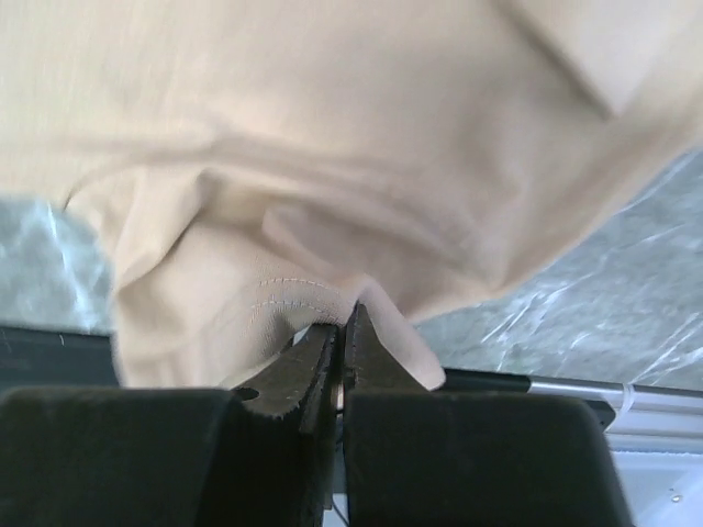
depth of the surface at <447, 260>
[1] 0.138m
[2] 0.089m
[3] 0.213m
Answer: [3]
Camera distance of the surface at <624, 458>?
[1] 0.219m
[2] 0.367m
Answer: [2]
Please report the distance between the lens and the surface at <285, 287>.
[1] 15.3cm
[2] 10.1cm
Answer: [1]
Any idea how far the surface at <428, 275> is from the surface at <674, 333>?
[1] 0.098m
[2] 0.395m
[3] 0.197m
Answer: [3]
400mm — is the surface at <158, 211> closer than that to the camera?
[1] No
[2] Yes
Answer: [2]
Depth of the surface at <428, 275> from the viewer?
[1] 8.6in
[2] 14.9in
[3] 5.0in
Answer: [1]
